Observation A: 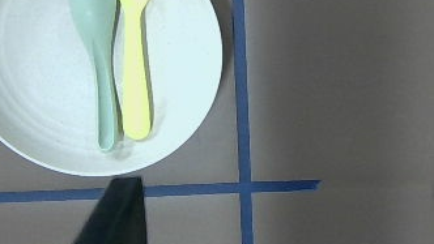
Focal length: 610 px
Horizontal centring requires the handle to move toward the right.
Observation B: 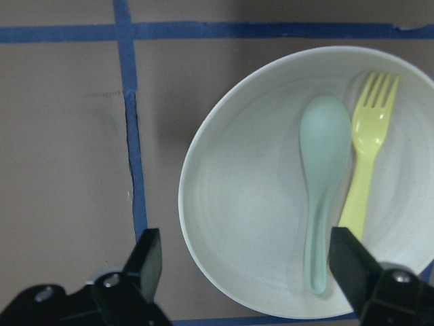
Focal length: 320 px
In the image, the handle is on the right.
